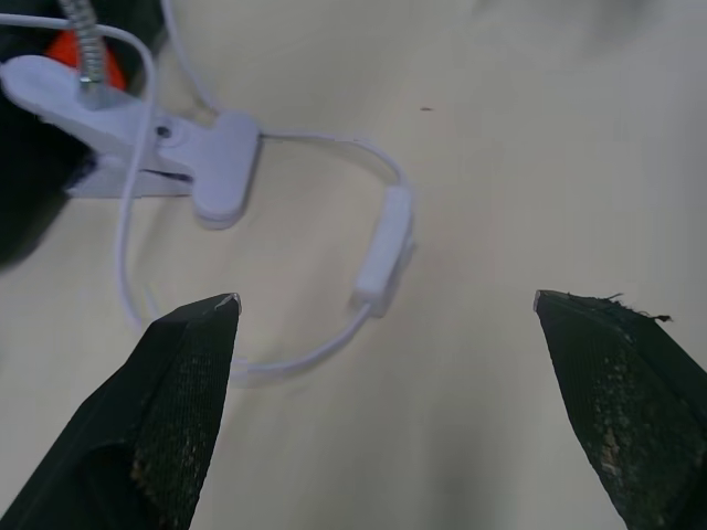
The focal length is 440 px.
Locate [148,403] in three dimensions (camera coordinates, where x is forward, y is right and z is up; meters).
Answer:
(0.060, -0.029, -0.019)

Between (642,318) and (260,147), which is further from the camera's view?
(260,147)

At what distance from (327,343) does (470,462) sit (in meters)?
0.072

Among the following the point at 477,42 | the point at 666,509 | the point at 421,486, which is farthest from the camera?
the point at 477,42

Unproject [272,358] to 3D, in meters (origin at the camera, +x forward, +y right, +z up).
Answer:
(0.188, -0.035, -0.040)

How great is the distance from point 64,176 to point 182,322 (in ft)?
0.659

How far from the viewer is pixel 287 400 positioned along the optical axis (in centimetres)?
17.7

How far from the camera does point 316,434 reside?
16.9 centimetres

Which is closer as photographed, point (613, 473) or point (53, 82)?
point (613, 473)

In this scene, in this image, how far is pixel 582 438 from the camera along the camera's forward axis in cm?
8.3

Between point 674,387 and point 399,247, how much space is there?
13.1 centimetres

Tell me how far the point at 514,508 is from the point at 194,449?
0.118m

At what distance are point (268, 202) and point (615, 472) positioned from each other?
192 mm

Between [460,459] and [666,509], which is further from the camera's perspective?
[460,459]

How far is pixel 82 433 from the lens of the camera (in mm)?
57

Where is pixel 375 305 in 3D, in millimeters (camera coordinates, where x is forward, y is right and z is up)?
(194, 10, -17)

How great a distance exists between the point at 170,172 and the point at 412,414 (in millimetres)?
167

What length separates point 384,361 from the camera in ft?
0.599

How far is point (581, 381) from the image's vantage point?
83 millimetres

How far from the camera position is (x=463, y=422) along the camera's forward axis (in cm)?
16.3

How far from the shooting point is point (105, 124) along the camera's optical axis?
0.206 m

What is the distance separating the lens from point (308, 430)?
0.558ft

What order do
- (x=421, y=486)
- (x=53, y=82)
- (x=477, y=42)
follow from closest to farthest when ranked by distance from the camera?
(x=421, y=486)
(x=53, y=82)
(x=477, y=42)
